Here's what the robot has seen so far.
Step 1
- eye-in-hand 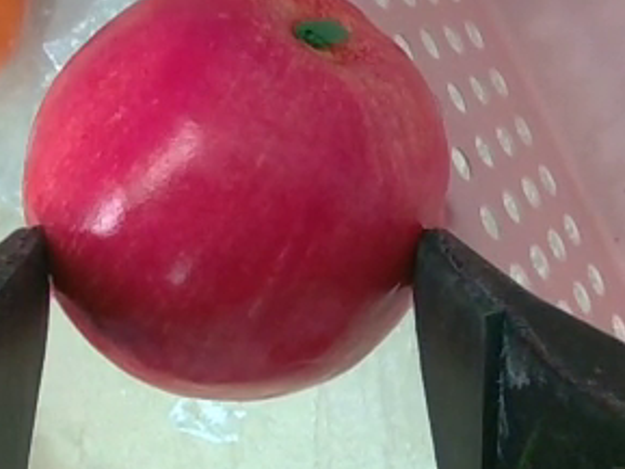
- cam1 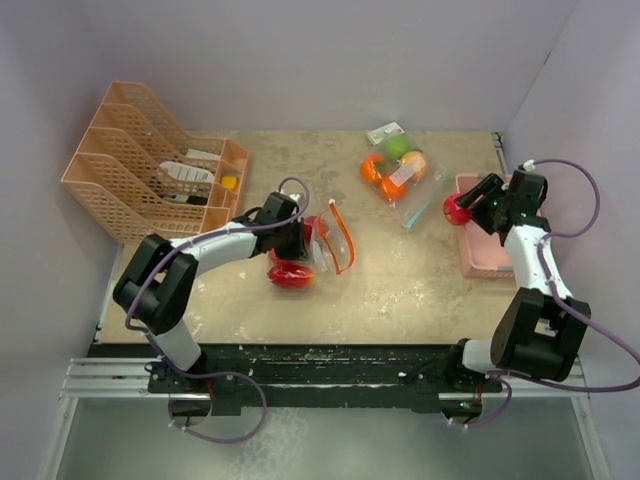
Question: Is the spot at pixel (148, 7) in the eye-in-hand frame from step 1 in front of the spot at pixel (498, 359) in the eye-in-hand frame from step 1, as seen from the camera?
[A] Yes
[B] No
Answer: [B]

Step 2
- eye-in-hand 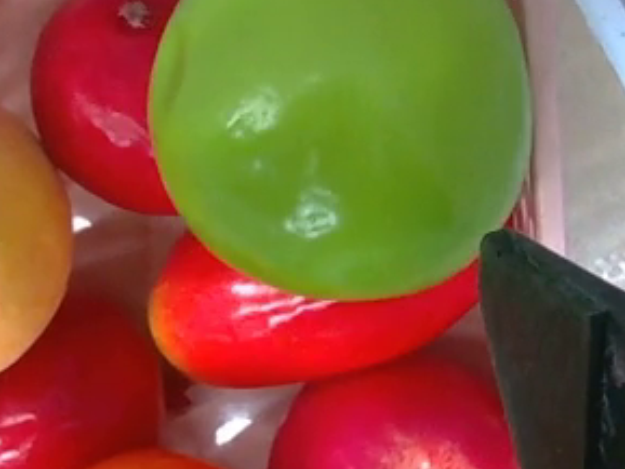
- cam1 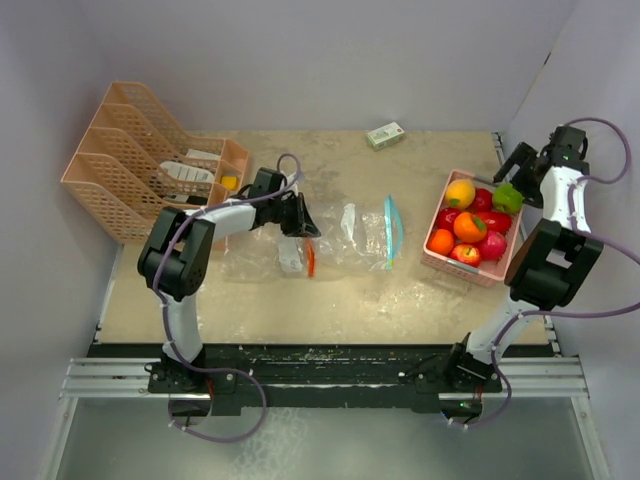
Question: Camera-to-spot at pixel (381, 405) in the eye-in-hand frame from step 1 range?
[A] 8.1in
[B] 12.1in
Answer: [B]

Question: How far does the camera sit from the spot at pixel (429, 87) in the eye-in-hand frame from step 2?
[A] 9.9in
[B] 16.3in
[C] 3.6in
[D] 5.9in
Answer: [D]

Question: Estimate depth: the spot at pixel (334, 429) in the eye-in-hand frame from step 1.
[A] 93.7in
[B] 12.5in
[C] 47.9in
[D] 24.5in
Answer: [B]

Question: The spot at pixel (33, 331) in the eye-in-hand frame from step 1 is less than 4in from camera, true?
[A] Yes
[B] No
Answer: [B]

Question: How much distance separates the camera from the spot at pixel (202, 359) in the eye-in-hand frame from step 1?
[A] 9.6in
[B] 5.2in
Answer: [B]

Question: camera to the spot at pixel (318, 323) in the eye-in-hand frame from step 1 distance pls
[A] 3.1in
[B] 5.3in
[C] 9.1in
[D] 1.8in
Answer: [B]

